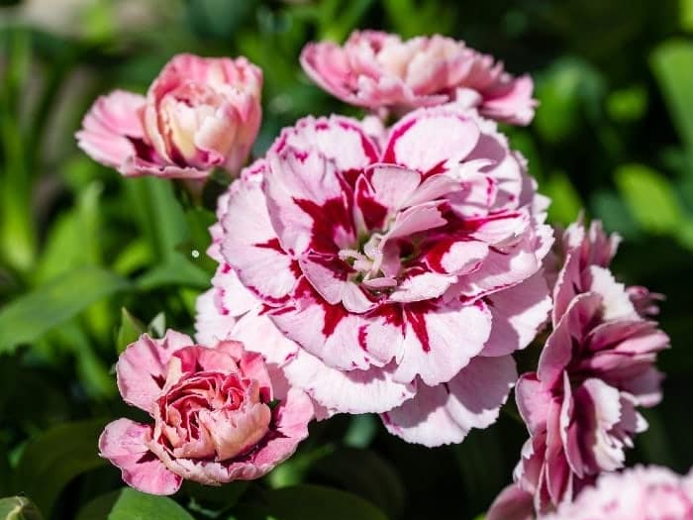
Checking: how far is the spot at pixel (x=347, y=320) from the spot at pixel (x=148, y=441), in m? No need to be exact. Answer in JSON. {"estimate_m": 0.03}
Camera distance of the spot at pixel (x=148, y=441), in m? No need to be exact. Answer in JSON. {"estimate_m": 0.20}
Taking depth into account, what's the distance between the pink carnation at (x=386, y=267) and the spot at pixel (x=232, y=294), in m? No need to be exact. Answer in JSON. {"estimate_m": 0.02}
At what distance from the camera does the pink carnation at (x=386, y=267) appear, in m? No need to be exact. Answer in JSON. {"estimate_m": 0.21}
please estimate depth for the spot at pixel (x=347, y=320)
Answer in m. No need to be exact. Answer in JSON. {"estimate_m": 0.20}
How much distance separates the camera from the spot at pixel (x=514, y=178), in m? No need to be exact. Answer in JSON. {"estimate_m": 0.22}
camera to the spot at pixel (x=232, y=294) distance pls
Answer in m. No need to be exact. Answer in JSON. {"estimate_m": 0.21}
